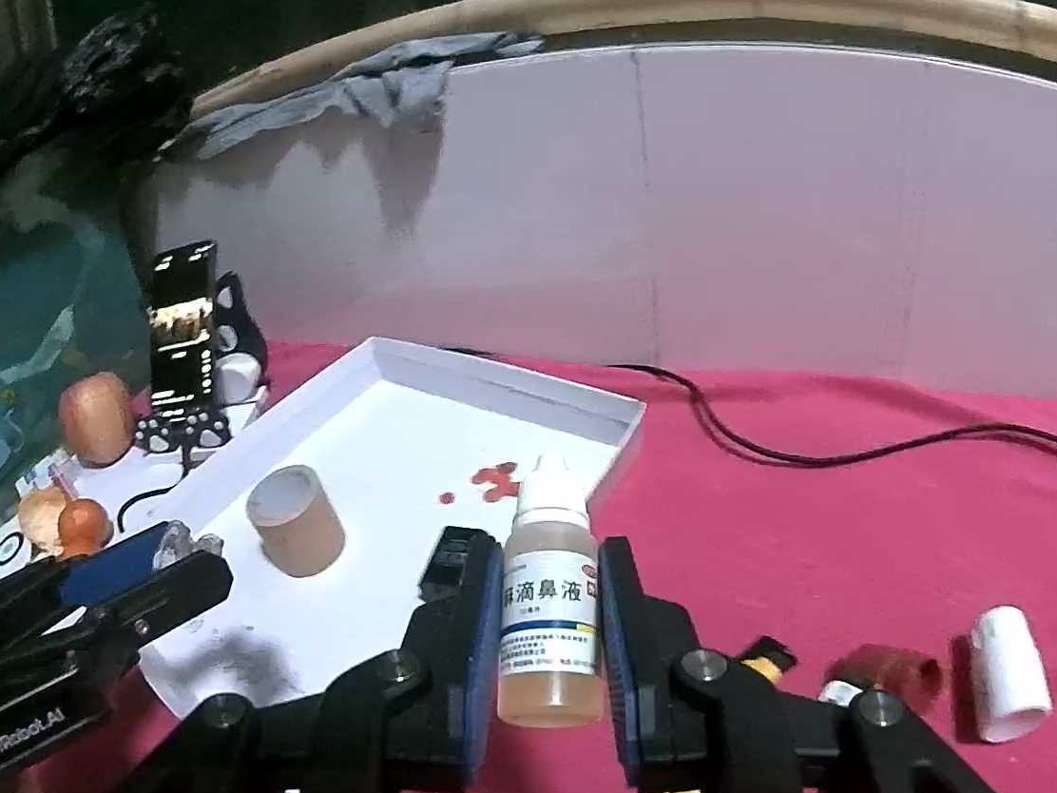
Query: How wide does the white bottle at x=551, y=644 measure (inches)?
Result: 0.7 in
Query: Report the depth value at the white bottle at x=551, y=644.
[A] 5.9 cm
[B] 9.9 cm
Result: B
